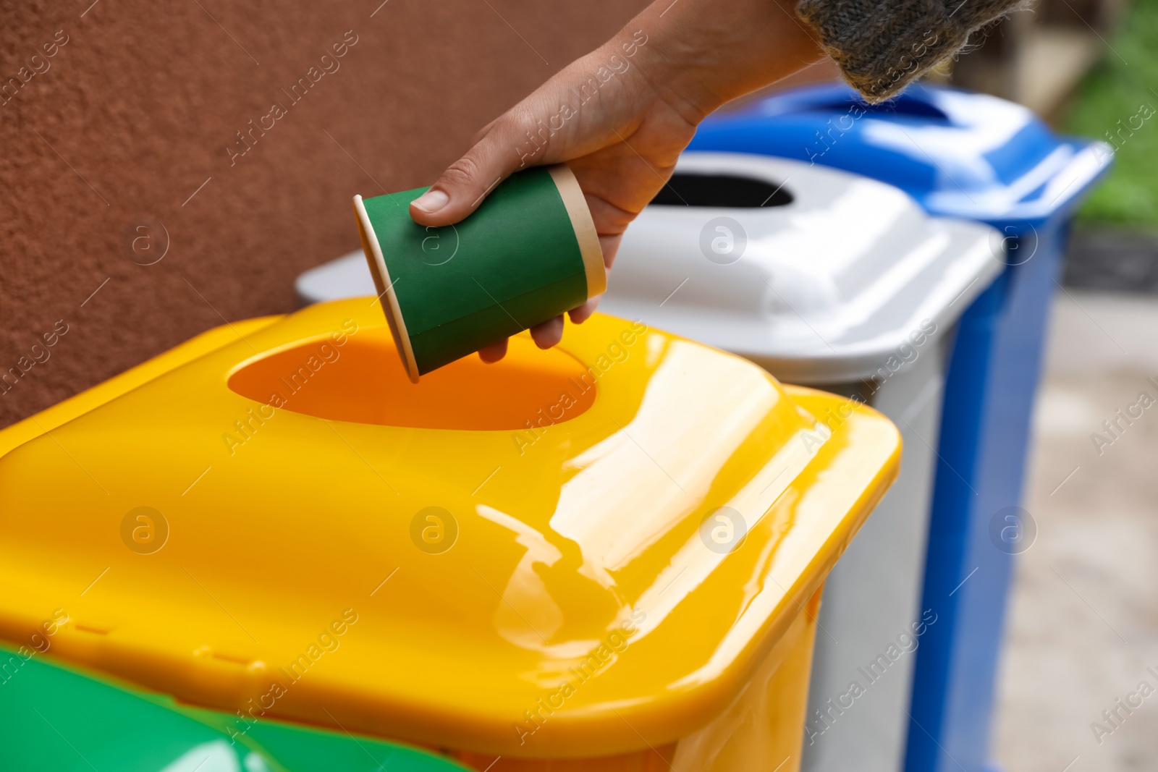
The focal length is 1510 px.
How long is the paper cup rim at pixel column 385, row 291 at its longest point? -> My estimate is 8.0 centimeters.
need width of the green paper cup -> About 7.1 centimeters, judging by the image.
The paper cup rim at pixel column 385, row 291 or the blue bin lid at pixel column 924, row 147: which one is farther away from the camera? -> The more distant is the blue bin lid.
I want to know how far the green paper cup is from the camera. -> 62.2 centimeters, roughly.
Estimate the camera's range to the white bin lid at pixel column 802, row 268. -> That's 81.9 centimeters.
